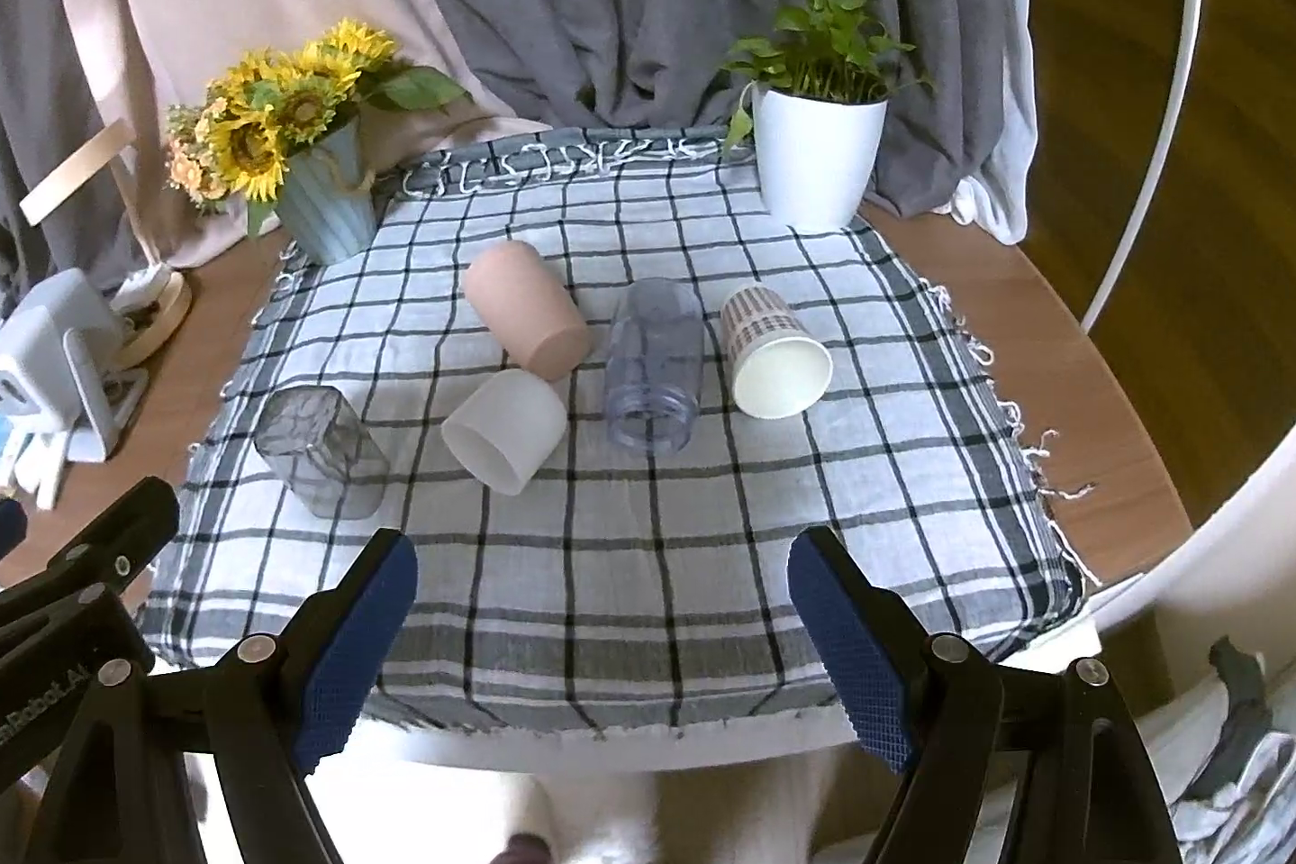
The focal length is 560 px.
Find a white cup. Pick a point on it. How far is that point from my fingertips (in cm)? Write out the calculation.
Where the fingertips would meet: at (606, 538), depth ≈ 12.9 cm
White cup: at (504, 432), depth ≈ 33.3 cm
Ahead = object depth - fingertip depth = 33.3 - 12.9 = 20.4 cm
Right of the fingertips ≈ -6.0 cm
Down from the fingertips ≈ -0.8 cm
Distance = √(ahead² + right² + down²) = √(20.4² + (-6.0)² + (-0.8)²) = 21.3 cm
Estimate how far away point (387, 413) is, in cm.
43.0
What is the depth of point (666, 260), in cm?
52.1
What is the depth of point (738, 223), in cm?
55.3
